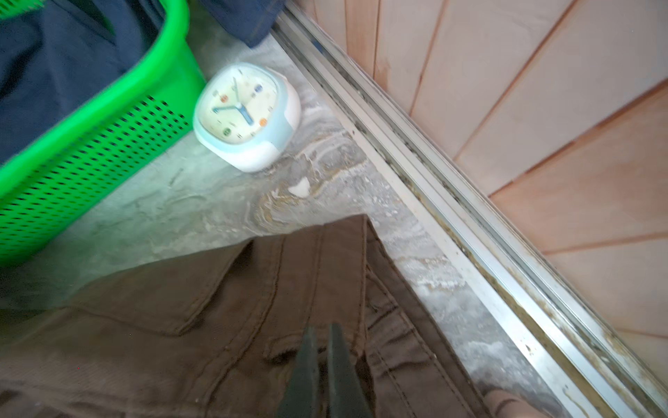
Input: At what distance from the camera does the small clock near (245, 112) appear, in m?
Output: about 0.224 m
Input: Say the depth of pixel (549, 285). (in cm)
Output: about 21.0 cm
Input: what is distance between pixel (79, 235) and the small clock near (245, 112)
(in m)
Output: about 0.235 m
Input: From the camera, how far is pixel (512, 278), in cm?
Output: about 19.6 cm
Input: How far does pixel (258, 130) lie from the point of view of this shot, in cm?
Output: about 21.9 cm
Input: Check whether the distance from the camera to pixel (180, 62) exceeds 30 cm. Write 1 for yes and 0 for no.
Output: 0
